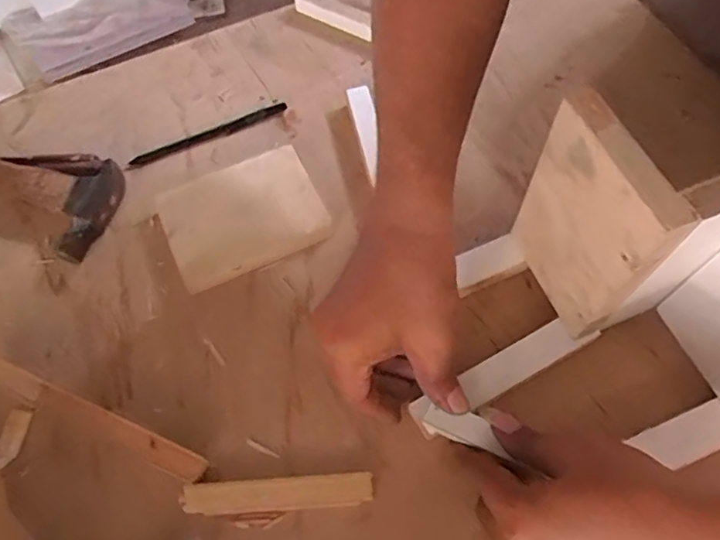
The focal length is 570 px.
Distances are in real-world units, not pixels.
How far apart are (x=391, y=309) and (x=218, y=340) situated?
169 millimetres

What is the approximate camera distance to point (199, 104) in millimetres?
533

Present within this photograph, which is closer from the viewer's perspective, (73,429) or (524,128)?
(73,429)

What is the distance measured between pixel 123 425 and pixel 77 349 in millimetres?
89

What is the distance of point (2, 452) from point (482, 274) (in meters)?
0.37

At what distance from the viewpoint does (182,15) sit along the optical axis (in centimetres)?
149.9

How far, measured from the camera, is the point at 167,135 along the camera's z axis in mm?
515

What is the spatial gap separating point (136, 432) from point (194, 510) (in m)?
0.07

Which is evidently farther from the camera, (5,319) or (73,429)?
(5,319)

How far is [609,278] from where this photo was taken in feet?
1.10

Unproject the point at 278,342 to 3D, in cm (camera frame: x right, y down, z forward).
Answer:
(-6.3, 5.6, 44.0)

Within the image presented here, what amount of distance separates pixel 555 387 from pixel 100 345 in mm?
346

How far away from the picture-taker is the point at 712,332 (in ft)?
1.20

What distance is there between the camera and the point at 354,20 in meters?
0.57

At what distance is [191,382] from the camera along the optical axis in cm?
42.1

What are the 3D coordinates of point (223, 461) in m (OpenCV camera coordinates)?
(-0.094, 0.132, 0.389)

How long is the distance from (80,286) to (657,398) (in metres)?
0.45

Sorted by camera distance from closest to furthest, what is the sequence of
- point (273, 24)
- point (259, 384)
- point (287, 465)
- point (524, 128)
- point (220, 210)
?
1. point (287, 465)
2. point (259, 384)
3. point (220, 210)
4. point (524, 128)
5. point (273, 24)

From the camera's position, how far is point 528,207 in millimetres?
399

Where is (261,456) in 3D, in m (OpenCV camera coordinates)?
(-0.068, 0.127, 0.388)

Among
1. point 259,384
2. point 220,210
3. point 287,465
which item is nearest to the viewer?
point 287,465

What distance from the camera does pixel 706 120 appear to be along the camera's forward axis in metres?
0.48

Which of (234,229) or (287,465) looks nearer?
(287,465)
